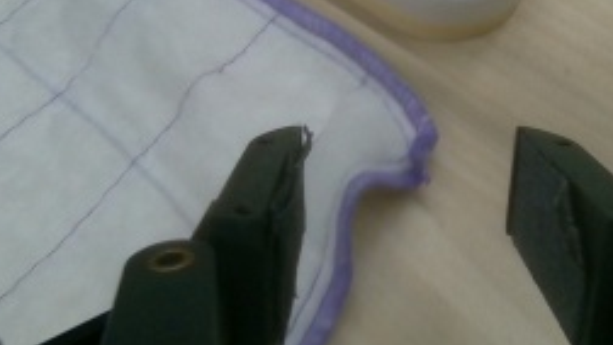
**Question:** Distance of the spot at [57, 246] from camera < 10 inches?
**Answer:** Yes

**Question:** Are the camera and the cloth at [27, 83] more than 4 inches apart?
**Answer:** Yes

**Question:** How much distance lies between the spot at [117, 159] and the spot at [132, 241], point to point, in inches?
**Answer:** Best guess: 1.2 inches.

**Question:** Estimate the camera's range to the spot at [536, 18]. Measure in inches.
**Answer:** Somewhere near 7.7 inches.

**Question:** Camera-to-spot at [504, 10] range, in inches?
**Answer:** 7.4 inches or so.

**Question:** Report the depth value at the spot at [504, 202]. Measure in inches.
**Answer:** 6.7 inches from the camera.

**Question:** What distance is the spot at [497, 168] from the camera at, in inches?
**Answer:** Estimated at 6.9 inches.

**Question:** How far do you reckon the spot at [57, 246] is from the cloth at [27, 83], in inches?
**Answer:** Roughly 2.7 inches.

